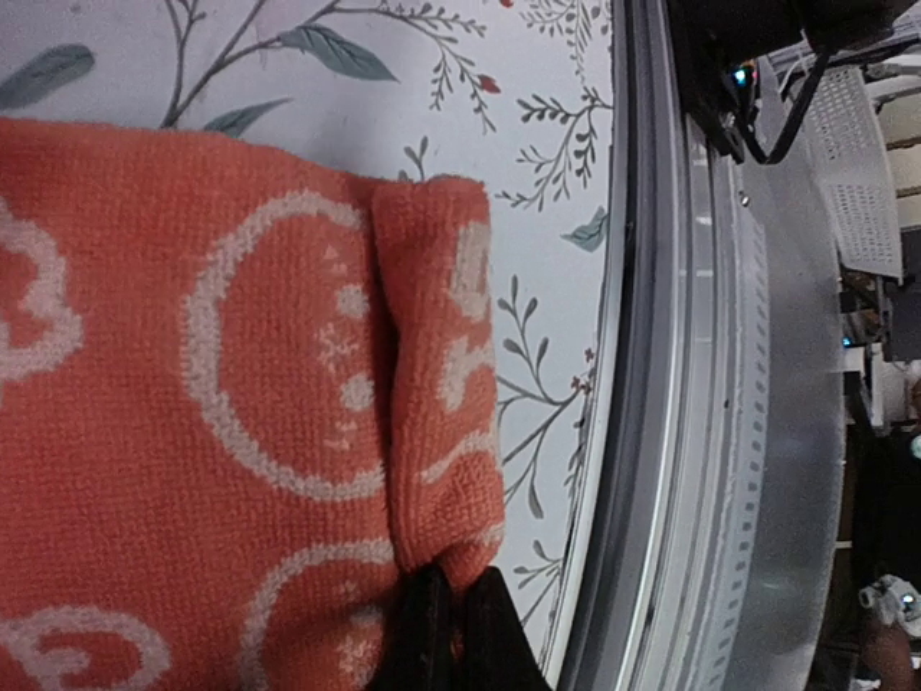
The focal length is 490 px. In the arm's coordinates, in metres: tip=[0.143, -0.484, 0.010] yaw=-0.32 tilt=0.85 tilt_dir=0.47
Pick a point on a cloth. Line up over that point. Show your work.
Cloth: pixel (248, 363)
Going straight down, the gripper lands at: (430, 574)
Error right in the picture ~ -0.042 m
Error up in the picture ~ 0.045 m
Picture right, in the arm's axes = (cos(yaw), sin(yaw)) = (cos(-0.32), sin(-0.32)) = (0.949, -0.315)
Picture up, in the arm's axes = (-sin(yaw), cos(yaw)) = (0.315, 0.949)
Move = error right * picture right + error up * picture up = -0.042 * (0.949, -0.315) + 0.045 * (0.315, 0.949) = (-0.026, 0.056) m
Goal = tip + move = (0.143, -0.484) + (-0.026, 0.056) = (0.117, -0.428) m
Length of the move = sqrt((-0.026)**2 + 0.056**2) = 0.062 m
Lined up already (within 0.02 m)? 0.062 >= 0.02, so no
